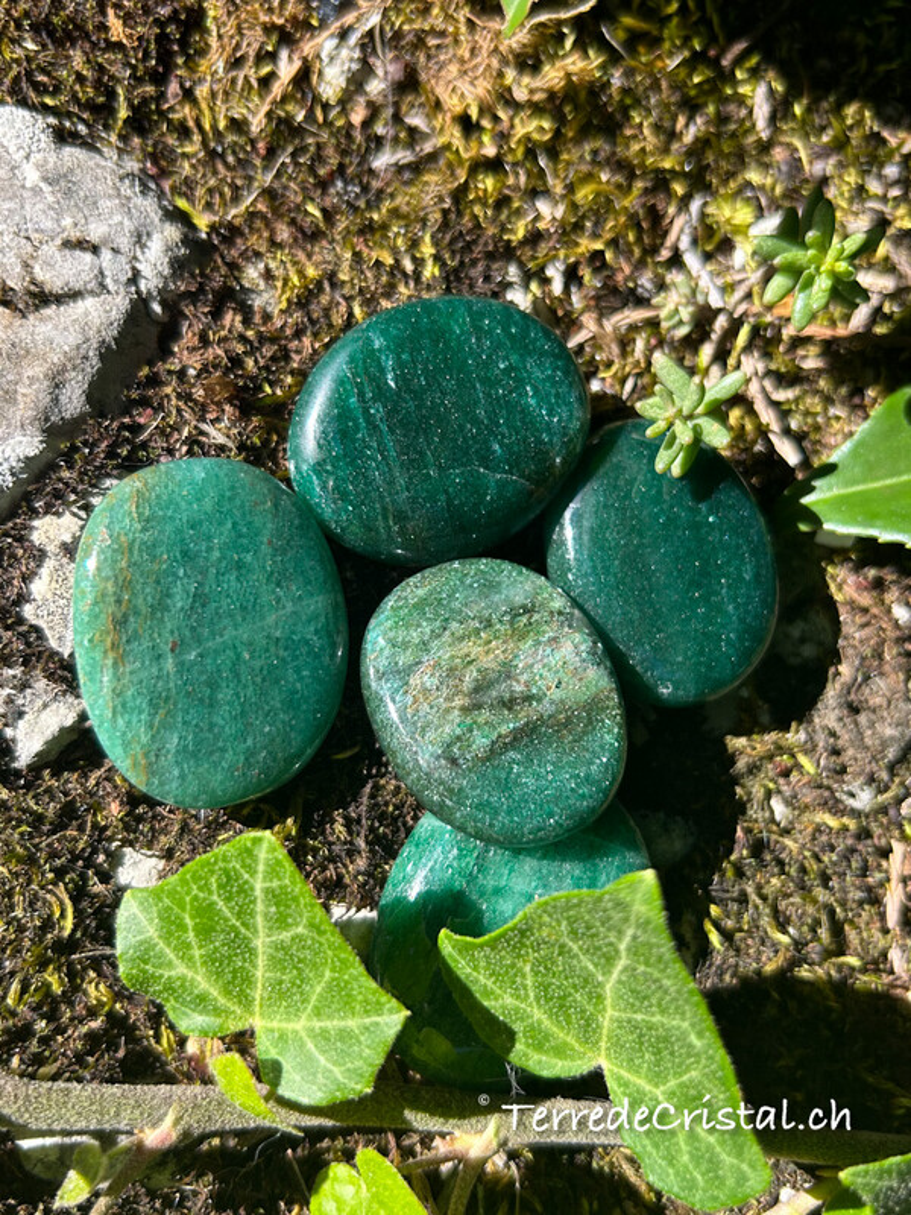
<question>Could you tell me the width of the twig @ (773, 416)? A rough figure will do. Spell it out.</question>
<answer>Three millimetres</answer>
<question>Could you tell me the width of the leafy sprig @ (814, 260)? A rough figure will do. Spell it out.</question>
<answer>Nineteen millimetres</answer>
<question>Could you tell me the width of the fuchsite palm stone @ (207, 631)? A rough figure will do. Spell it out.</question>
<answer>Thirty-six millimetres</answer>
<question>which is nearer, the green leaf @ (260, 971) or the gray rock @ (55, 579)</question>
<answer>The green leaf</answer>
